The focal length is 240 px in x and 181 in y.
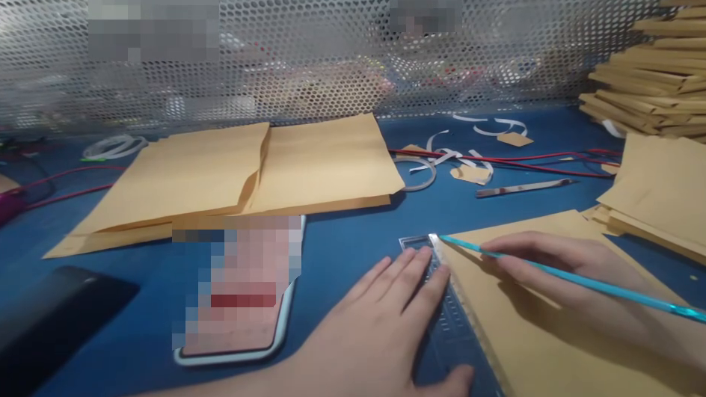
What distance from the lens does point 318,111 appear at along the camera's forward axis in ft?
1.57

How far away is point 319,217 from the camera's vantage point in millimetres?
316

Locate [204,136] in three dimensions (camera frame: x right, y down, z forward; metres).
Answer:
(-0.271, -0.156, 0.459)

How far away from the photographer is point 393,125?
0.45 meters

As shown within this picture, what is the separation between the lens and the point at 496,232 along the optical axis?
0.854ft

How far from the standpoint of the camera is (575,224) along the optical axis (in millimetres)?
252

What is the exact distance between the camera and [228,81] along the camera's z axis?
1.806 feet

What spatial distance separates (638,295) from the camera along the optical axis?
14.9cm

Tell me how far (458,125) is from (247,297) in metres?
0.46

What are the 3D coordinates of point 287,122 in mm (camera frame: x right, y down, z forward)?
(-134, -212, 489)

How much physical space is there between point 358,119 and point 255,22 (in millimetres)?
391

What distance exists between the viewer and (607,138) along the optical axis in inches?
12.81

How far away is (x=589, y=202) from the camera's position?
0.858 feet

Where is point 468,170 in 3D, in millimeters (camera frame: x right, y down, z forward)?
(169, -55, 334)

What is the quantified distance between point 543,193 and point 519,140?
0.15 meters
